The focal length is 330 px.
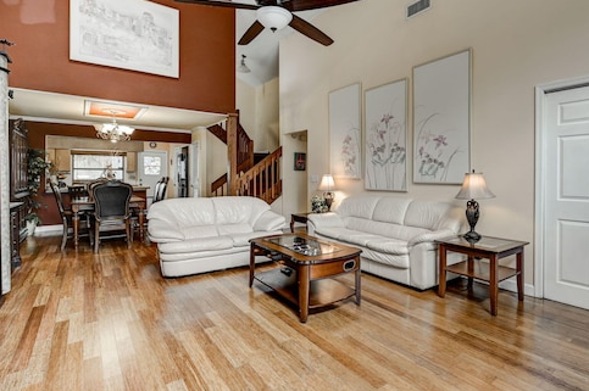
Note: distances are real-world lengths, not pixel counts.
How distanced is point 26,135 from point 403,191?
691 cm

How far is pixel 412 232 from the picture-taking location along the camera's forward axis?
398cm

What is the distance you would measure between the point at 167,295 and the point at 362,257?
2182 mm

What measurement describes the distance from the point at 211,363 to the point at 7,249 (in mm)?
2524

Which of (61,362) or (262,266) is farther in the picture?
(262,266)

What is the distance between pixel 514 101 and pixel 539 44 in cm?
56

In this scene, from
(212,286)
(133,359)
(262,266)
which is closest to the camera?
(133,359)

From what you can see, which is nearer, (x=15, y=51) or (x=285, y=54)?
(x=15, y=51)

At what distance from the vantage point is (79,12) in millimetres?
4988

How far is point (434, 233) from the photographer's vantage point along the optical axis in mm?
3455

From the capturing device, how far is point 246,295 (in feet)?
11.3

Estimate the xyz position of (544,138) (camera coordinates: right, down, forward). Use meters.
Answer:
(2.42, -0.55, 3.02)

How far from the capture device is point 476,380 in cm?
192

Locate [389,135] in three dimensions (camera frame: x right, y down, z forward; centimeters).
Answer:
(140, -88, 475)

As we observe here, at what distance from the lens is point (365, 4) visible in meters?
5.05

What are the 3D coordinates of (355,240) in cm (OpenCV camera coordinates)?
(76, 55, 409)

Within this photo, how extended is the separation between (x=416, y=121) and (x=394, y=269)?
6.57 feet

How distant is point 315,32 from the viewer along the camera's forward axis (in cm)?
345

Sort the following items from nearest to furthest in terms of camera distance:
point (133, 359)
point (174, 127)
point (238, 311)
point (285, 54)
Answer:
1. point (133, 359)
2. point (238, 311)
3. point (285, 54)
4. point (174, 127)

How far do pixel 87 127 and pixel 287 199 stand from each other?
16.0ft

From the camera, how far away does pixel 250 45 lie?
7.72 meters

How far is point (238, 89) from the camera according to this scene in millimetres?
9486

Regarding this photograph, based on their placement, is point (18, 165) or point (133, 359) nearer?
point (133, 359)
